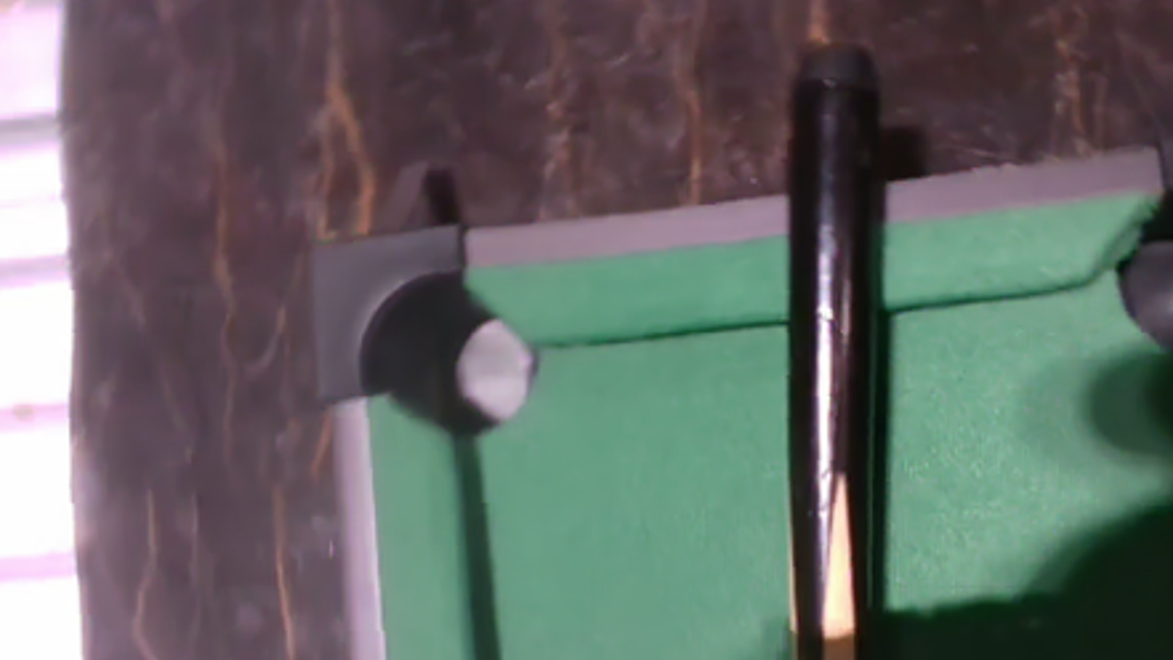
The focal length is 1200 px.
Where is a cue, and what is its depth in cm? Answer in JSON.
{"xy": [836, 99], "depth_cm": 25.1}
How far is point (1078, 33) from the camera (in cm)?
34.0
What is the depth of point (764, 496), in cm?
28.6
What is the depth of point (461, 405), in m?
0.311
